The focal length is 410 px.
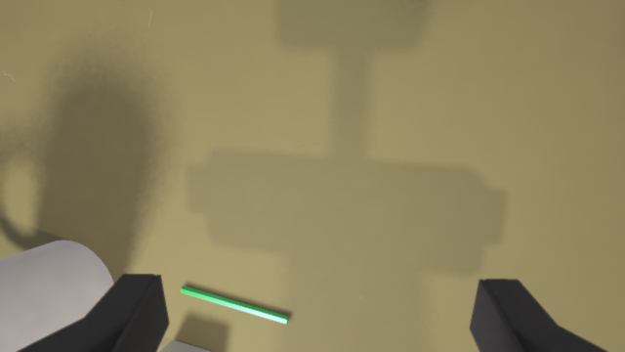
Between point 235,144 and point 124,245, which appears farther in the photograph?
point 124,245

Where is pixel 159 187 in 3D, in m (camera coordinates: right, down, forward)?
(-0.090, 0.007, 0.241)

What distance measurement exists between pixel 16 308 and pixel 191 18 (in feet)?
0.565

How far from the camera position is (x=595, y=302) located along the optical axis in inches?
7.35

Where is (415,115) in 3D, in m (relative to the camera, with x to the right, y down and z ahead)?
(0.049, -0.029, 0.197)

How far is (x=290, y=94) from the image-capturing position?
0.212 metres

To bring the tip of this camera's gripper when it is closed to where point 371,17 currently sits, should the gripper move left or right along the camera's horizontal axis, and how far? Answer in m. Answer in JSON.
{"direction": "right", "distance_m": 0.027}

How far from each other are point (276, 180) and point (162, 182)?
71 millimetres

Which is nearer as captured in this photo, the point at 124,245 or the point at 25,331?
the point at 25,331

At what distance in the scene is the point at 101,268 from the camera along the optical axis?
25.6cm

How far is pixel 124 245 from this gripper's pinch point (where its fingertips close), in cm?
18.3

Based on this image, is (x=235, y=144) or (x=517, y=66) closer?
(x=517, y=66)

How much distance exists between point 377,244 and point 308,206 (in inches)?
1.62

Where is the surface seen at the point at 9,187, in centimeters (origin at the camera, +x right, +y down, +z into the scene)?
(-20.2, 0.7, 27.3)

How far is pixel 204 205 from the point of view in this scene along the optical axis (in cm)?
23.5

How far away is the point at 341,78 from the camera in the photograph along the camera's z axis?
0.669 feet

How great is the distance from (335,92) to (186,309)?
0.513ft

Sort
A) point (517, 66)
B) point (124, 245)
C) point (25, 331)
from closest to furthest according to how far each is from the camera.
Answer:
point (517, 66) < point (25, 331) < point (124, 245)

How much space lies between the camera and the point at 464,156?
0.193m

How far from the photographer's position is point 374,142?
8.02 inches

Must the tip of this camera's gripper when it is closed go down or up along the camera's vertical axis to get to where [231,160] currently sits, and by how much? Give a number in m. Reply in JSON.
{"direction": "up", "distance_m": 0.043}

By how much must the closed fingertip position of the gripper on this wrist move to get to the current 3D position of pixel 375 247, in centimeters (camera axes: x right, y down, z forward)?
(3.1, 0.2, 9.7)

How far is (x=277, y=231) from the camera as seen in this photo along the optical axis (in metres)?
0.224

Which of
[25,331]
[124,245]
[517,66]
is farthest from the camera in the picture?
[124,245]

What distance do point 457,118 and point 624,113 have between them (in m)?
0.067

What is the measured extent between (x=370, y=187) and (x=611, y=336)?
5.04 inches

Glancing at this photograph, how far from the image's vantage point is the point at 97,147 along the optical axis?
0.249 m
